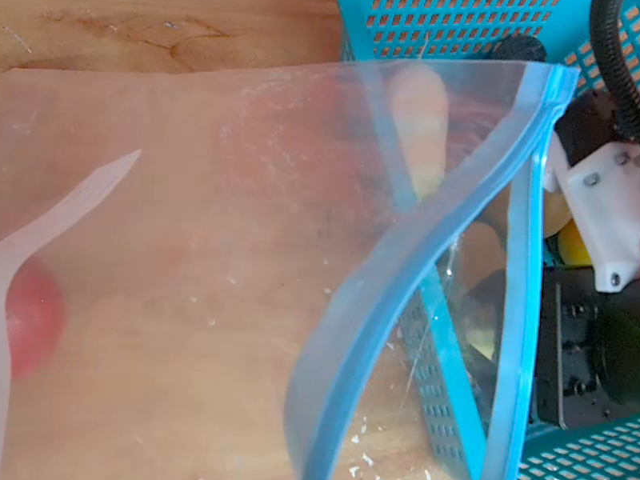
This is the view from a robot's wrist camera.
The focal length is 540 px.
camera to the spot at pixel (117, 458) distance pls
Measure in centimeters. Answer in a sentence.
The spot at pixel (117, 458) appears at a camera distance of 30.3cm.
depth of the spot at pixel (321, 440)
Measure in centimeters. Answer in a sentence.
The picture puts the spot at pixel (321, 440) at a depth of 9.2cm.
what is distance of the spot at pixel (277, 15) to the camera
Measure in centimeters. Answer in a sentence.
From where the picture was taken, the spot at pixel (277, 15) is about 42.3cm away.
